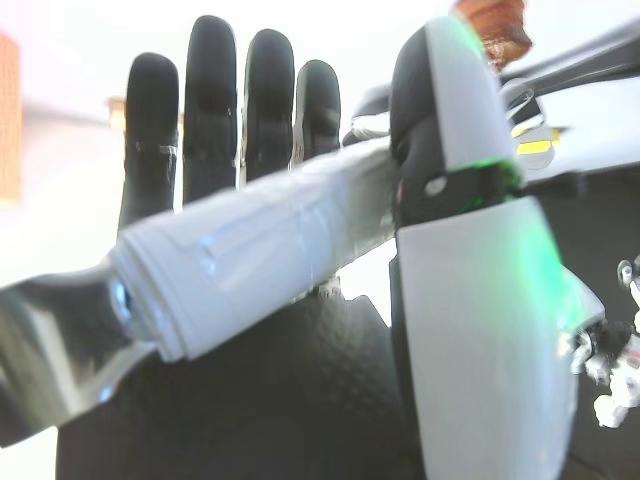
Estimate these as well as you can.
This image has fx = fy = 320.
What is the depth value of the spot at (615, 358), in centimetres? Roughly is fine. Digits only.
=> 22
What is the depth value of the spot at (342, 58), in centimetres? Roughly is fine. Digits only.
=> 22
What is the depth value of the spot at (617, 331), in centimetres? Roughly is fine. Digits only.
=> 23
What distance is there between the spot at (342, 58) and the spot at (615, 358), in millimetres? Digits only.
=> 299
